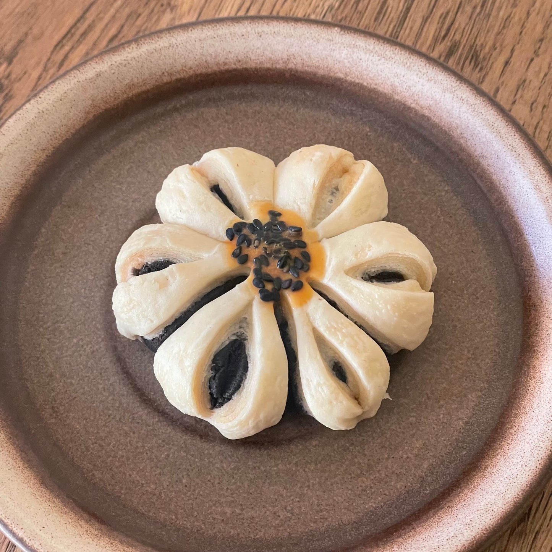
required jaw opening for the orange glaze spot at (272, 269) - 1.2 inches.
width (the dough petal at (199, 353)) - 1.3 inches.
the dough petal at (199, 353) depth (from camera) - 7.8 inches.
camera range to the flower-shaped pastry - 8.0 inches.
